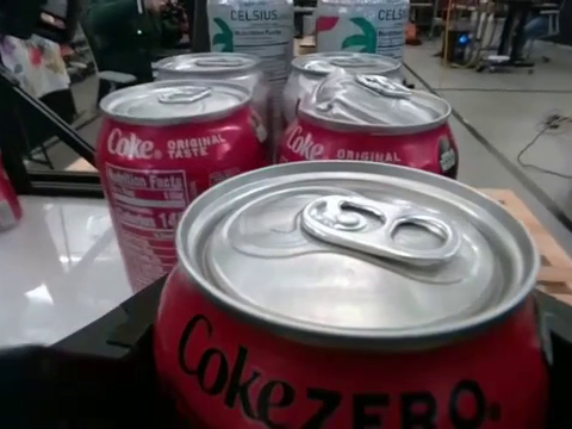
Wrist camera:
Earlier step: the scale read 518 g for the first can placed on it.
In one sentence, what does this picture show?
It shows a close-up view of a group of drink cans, mostly red Coke cans with Celsius cans at the back, in an indoor workspace.
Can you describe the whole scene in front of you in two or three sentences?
A red Coke Zero can fills the foreground, with more red Coke cans and some Celsius cans standing behind it. A shiny white surface is on the left, and a grey floor with some equipment and a cable is visible in the background.
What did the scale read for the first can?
518 g
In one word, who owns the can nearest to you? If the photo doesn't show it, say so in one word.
Unknown
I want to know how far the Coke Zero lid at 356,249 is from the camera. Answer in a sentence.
The Coke Zero lid at 356,249 has a depth from the camera of 7.0 cm.
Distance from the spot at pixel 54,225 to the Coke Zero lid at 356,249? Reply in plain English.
Straight-line distance, the Coke Zero lid at 356,249 to the spot at pixel 54,225: 73.9 cm.
